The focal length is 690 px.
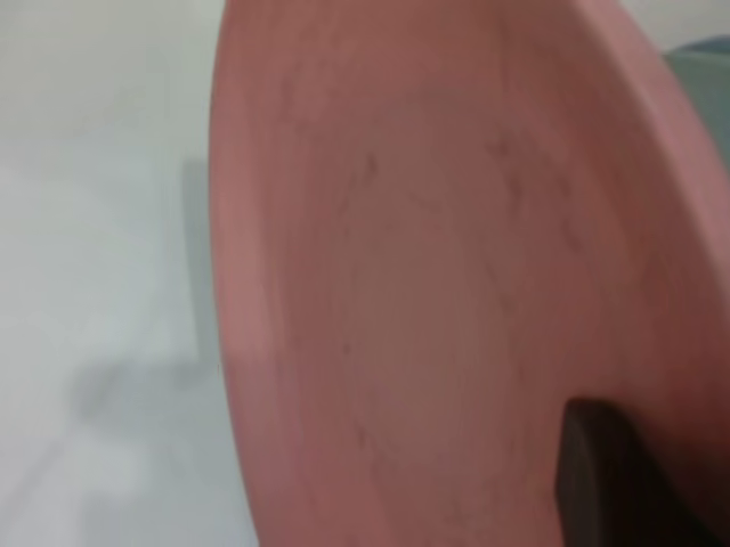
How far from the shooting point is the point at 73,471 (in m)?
0.307

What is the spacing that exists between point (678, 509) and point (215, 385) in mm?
267

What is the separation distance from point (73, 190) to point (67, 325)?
2.42 inches

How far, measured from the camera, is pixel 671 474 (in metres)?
0.104

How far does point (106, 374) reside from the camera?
316mm

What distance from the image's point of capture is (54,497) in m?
0.304

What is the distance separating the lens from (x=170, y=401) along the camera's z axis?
1.065 ft

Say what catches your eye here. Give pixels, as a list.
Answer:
- plate (432, 286)

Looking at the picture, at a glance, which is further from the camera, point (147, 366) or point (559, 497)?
point (147, 366)

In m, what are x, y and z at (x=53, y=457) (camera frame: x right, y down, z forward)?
(-0.133, 0.078, 0.305)

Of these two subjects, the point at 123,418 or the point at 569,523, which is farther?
the point at 123,418

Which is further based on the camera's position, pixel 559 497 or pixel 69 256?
pixel 69 256

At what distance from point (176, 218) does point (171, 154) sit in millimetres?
31

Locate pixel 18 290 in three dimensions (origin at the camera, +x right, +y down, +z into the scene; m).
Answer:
(-0.149, 0.005, 0.306)

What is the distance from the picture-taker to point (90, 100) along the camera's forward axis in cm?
32.6

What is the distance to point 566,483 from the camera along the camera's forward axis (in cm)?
12.2

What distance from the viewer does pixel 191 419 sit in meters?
0.327

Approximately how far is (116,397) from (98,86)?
145 millimetres
